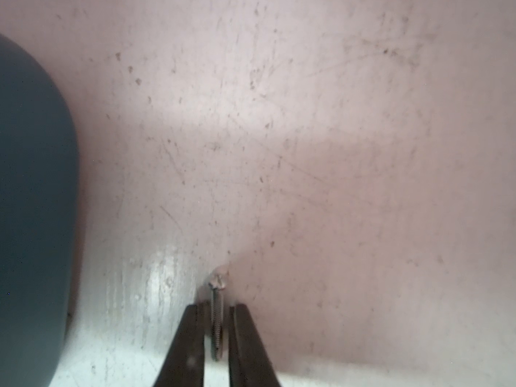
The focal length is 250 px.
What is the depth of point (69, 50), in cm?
9.1
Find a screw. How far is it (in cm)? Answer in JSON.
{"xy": [217, 285], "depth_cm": 9.3}
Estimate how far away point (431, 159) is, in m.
0.086
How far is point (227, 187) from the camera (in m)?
0.092
